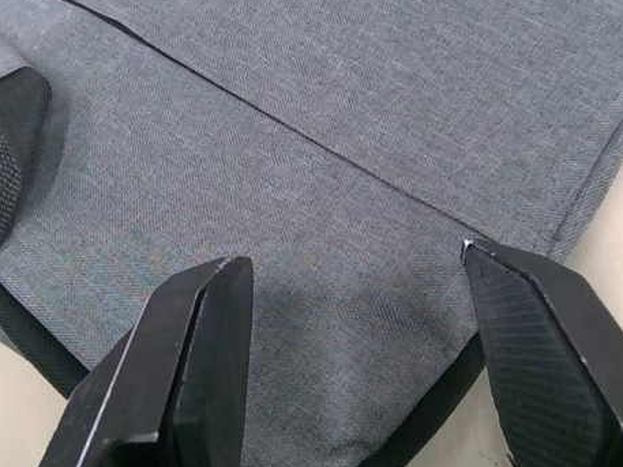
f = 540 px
**Question:** Roughly how far is the spot at pixel (341,376) from the spot at pixel (383,263) in the actual scene (centimeters)?
**Answer:** The distance is about 2.5 centimeters.

**Question:** please estimate depth for the spot at pixel (383,263)
Report lengths in centimeters.
**Answer:** Its depth is about 11.6 centimeters.

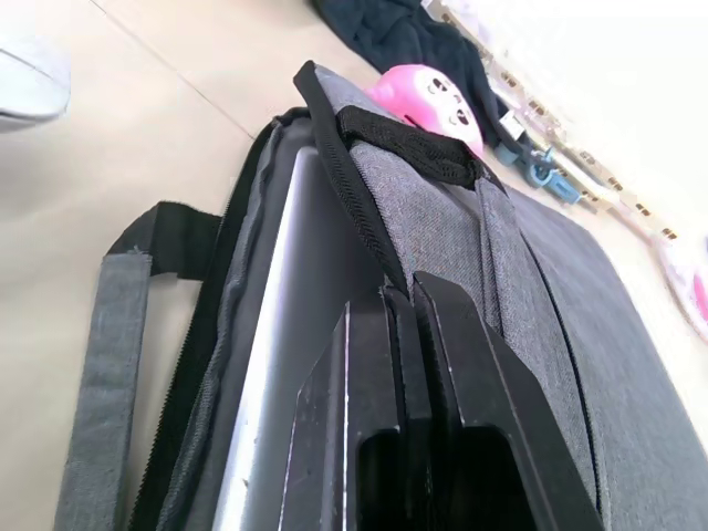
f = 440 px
**Question:** Roughly how far is the spot at pixel (455,166) from the spot at pixel (164,272) in the actual scene (centimeters)?
**Answer:** The distance is about 11.9 centimeters.

**Question:** please estimate depth for the spot at pixel (164,272)
Report lengths in centimeters.
**Answer:** Its depth is about 16.9 centimeters.

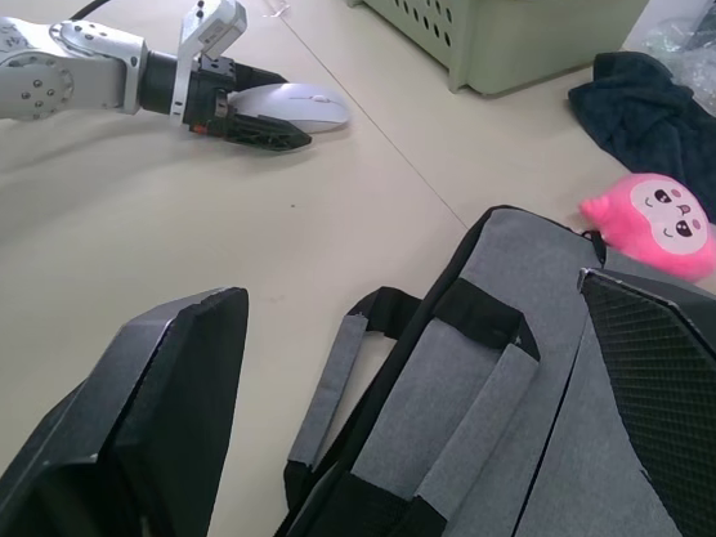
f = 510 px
**Question:** Roughly how far is the spot at pixel (357,192) from the spot at pixel (148,380) in the actual scene (centimeters)?
**Answer:** The distance is about 36.9 centimeters.

**Question:** please estimate depth for the spot at pixel (419,171)
Report lengths in centimeters.
**Answer:** Its depth is about 45.0 centimeters.

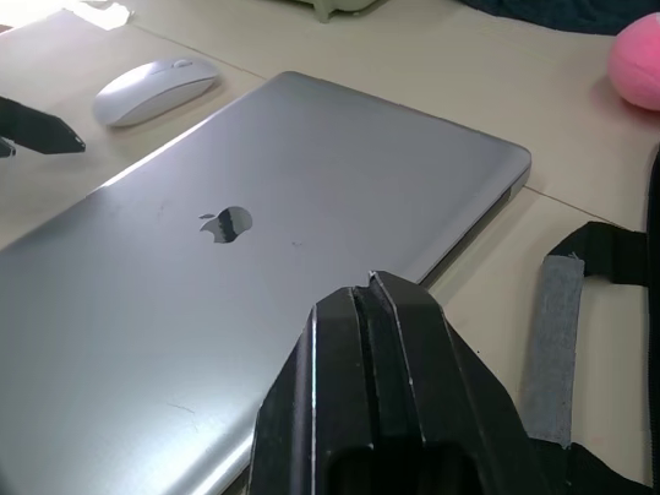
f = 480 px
**Question:** Roughly how far is the spot at pixel (516,235) from the spot at pixel (254,58) in the actual scene (centimeters)?
**Answer:** The distance is about 30.5 centimeters.

**Question:** please estimate depth for the spot at pixel (562,457)
Report lengths in centimeters.
**Answer:** Its depth is about 18.4 centimeters.

